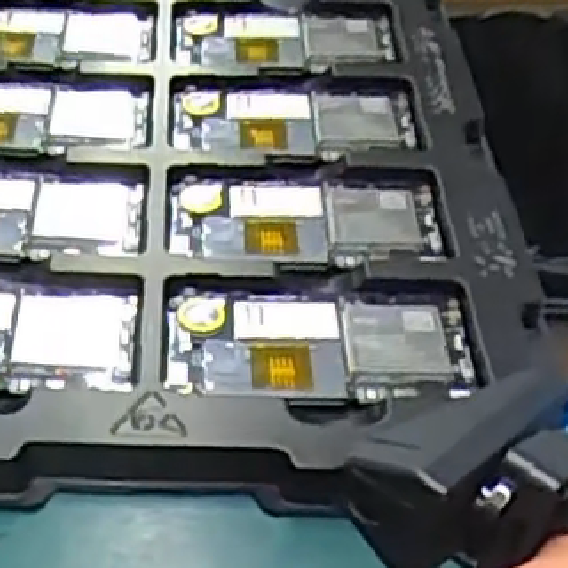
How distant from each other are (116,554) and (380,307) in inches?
6.53

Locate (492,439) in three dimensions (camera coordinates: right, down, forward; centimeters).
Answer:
(5.2, 4.0, 27.9)

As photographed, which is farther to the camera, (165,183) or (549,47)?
(549,47)

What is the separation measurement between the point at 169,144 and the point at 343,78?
0.121 m

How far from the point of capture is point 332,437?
406 mm

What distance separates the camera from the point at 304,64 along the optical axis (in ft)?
2.078

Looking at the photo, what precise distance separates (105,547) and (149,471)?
1.37 inches

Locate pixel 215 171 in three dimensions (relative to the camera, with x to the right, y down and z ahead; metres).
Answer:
(-0.035, -0.057, 0.545)

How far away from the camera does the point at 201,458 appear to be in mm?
403

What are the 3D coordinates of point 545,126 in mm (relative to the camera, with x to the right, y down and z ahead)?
(281, -169, 1230)

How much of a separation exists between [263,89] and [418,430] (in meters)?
0.361

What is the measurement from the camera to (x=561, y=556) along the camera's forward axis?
10.10 inches

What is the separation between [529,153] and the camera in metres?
1.246

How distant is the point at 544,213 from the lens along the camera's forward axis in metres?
1.297

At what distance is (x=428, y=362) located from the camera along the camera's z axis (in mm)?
458

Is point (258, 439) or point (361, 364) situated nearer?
point (258, 439)

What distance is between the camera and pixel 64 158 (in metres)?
0.547

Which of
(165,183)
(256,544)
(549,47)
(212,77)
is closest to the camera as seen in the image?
(256,544)

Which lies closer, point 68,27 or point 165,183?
point 165,183

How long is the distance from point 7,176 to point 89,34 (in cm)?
14.2

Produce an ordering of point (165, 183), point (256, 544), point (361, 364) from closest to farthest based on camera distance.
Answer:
point (256, 544), point (361, 364), point (165, 183)

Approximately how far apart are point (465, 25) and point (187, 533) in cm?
80.4

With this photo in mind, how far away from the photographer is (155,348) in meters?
0.448
